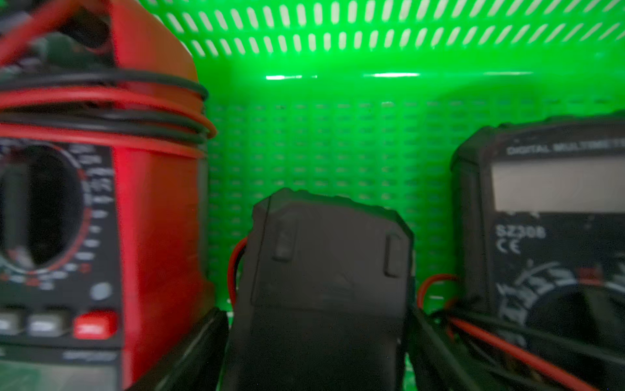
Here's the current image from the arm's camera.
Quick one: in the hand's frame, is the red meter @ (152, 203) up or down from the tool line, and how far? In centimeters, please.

4.9 cm up.

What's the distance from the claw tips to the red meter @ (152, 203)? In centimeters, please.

7.8 cm.

